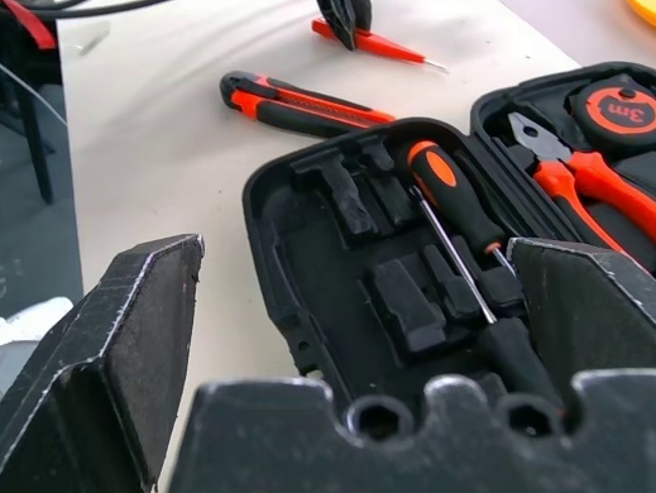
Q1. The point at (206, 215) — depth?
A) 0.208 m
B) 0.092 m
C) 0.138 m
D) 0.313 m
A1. D) 0.313 m

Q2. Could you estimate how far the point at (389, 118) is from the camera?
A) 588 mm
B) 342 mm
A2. B) 342 mm

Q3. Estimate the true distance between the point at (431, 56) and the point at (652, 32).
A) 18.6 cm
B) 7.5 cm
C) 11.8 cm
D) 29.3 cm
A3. A) 18.6 cm

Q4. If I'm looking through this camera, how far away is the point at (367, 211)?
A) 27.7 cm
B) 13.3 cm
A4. A) 27.7 cm

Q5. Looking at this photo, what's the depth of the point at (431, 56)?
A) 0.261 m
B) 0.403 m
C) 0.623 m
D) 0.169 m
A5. B) 0.403 m

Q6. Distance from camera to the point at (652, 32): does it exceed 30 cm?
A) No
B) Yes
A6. B) Yes

